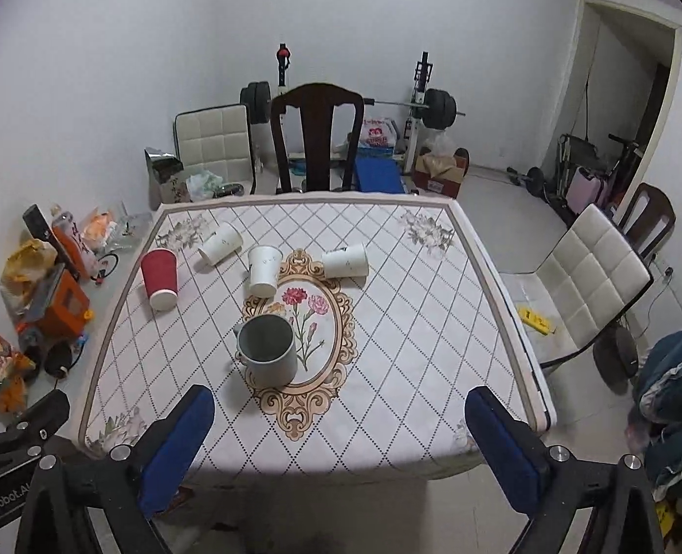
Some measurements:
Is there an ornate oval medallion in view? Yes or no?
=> Yes
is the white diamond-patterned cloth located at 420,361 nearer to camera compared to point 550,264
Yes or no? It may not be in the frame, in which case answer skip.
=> Yes
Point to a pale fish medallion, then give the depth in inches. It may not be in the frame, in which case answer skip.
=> skip
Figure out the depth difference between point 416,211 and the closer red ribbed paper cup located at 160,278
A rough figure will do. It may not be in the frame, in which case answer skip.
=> Approx. 12 inches
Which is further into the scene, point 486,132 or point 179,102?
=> Point 486,132
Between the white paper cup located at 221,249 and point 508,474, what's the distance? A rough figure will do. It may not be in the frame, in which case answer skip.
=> Approx. 26 inches
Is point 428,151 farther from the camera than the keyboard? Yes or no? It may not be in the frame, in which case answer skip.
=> skip
